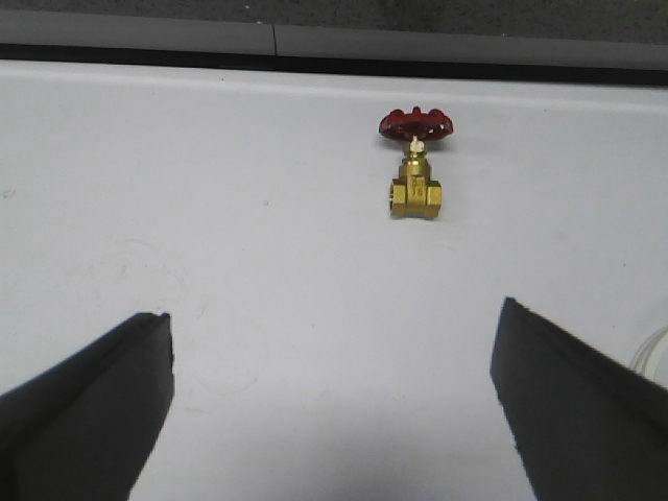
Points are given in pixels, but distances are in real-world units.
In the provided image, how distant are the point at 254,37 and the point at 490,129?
19.4 cm

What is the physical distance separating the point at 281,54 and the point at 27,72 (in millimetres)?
199

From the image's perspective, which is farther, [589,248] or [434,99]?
[434,99]

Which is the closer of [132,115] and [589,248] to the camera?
[589,248]

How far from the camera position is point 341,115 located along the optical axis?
39.9cm

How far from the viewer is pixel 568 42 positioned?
15.03 inches

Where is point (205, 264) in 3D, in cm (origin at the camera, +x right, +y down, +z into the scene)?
(-8.9, 2.5, 35.0)

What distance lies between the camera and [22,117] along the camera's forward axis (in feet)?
1.277

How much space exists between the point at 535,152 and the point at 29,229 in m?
0.370

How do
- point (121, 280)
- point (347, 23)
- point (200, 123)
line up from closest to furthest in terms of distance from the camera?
point (121, 280) → point (347, 23) → point (200, 123)

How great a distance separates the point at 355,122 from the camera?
397 millimetres

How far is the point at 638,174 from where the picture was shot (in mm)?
387

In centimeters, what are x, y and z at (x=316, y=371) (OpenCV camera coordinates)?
(-1.2, 9.1, 32.6)

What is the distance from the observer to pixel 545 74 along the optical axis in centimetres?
41.6

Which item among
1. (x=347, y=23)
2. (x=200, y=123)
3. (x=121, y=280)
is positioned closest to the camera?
(x=121, y=280)

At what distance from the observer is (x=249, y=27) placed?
37.9 centimetres

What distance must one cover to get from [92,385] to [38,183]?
345 mm

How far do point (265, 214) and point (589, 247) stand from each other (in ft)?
0.755

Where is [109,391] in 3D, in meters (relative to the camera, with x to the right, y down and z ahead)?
(-0.036, 0.026, 0.082)

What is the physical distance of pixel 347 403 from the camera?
1.048ft

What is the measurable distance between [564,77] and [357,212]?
8.17 inches

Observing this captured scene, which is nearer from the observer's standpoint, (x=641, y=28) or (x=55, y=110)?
(x=641, y=28)

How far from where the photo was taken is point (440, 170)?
0.384 metres
